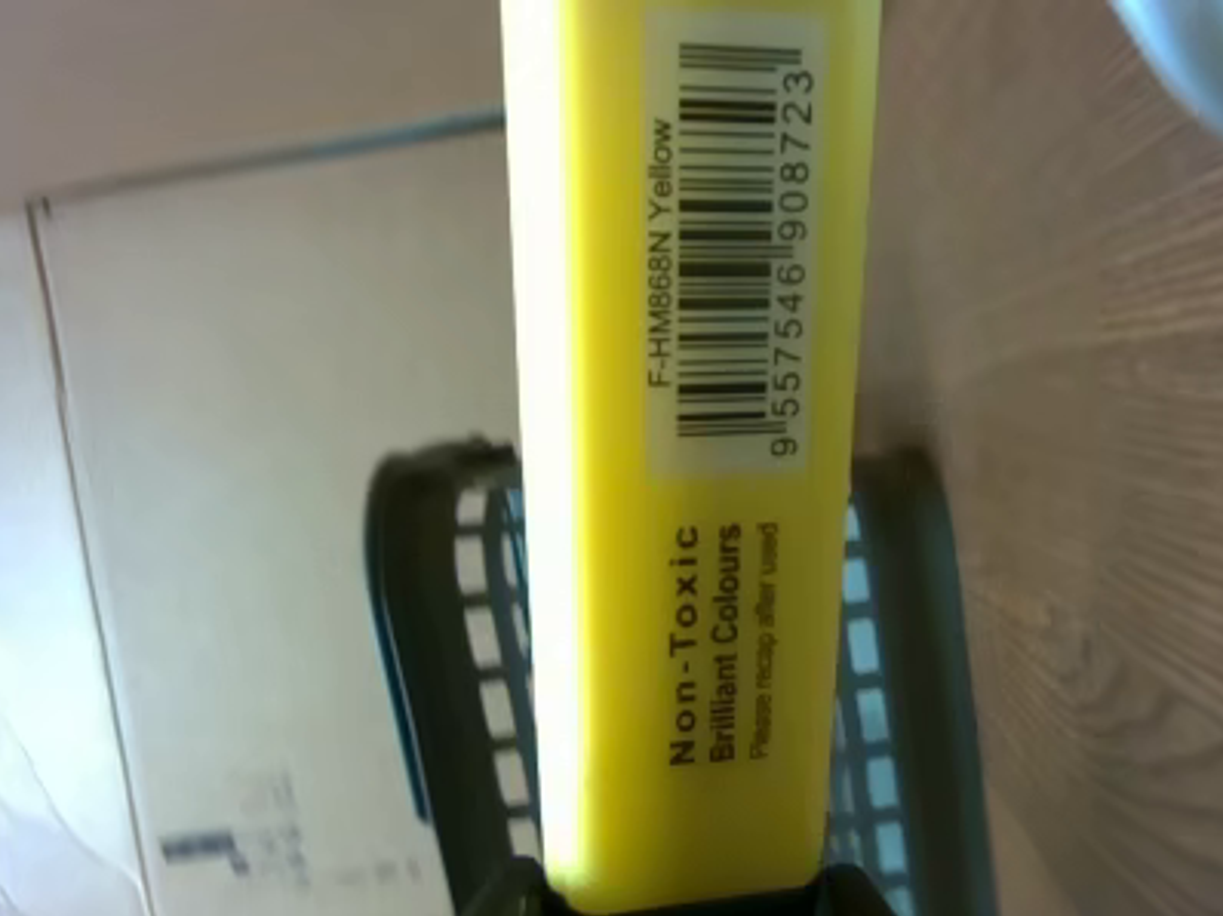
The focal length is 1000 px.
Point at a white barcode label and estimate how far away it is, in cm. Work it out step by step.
Position in the image: (729, 63)
Edges: (646, 244), (812, 244)
Apparent size = 812 - 646 = 166 px
Real size ≈ 1.2 cm
Distance from the camera = focal length · real size / apparent size = 1000 · 1.2 / 166 = 7.2 cm
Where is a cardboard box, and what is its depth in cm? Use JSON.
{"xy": [185, 342], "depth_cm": 82.6}
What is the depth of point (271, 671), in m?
0.86
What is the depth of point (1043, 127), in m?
0.29
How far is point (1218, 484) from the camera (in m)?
0.22
